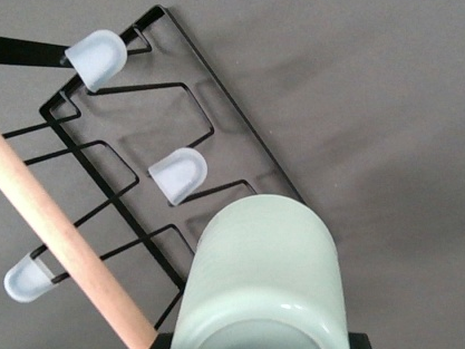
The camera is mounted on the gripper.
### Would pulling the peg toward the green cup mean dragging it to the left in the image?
No.

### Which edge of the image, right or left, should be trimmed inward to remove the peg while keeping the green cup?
Left.

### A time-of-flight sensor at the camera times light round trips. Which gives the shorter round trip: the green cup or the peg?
The green cup.

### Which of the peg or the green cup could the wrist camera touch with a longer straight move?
The peg.

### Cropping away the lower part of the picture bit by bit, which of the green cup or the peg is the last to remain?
The peg.

